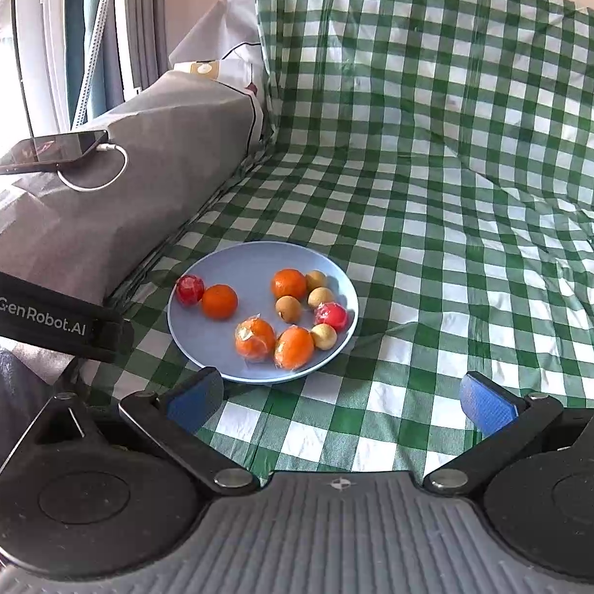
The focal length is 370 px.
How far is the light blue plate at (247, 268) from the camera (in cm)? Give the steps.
Real size ≈ 19.4 cm
Edges: (167, 312), (358, 312)
Size in the image = 358 - 167 = 191 px
Depth = focal length * real size / size in the image = 370 * 19.4 / 191 = 37.6 cm
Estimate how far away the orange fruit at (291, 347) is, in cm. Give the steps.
Real size ≈ 3.3 cm
Edges: (277, 343), (312, 354)
Size in the image = sqrt((312 - 277)^2 + (354 - 343)^2) = 37 px
Depth = focal length * real size / size in the image = 370 * 3.3 / 37 = 33.0 cm
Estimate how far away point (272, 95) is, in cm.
61.3
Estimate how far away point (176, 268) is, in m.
0.411
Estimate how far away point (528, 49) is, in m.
0.518
